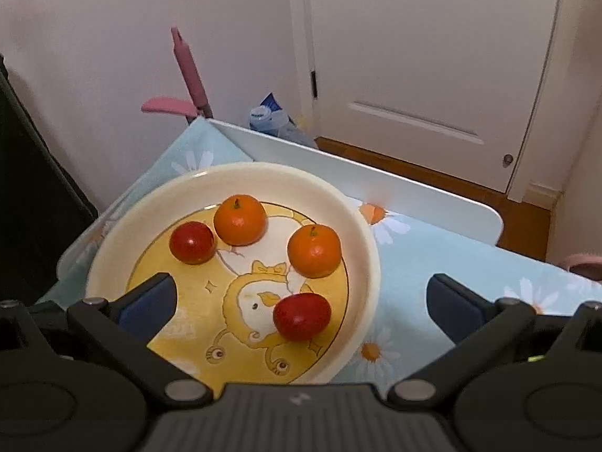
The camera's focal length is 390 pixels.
To reach the light blue daisy-print cloth located at <403, 341>, the plate located at <222, 336> would have to move horizontally in the image, toward the right.
To get the orange located at <315, 244> to the position of the light blue daisy-print cloth located at <403, 341>, move it in camera terms 5.6 cm right, 6.3 cm down and 2.1 cm back.
In image terms, the vertical direction the orange located at <315, 244> must move to reach the plate located at <222, 336> is down.
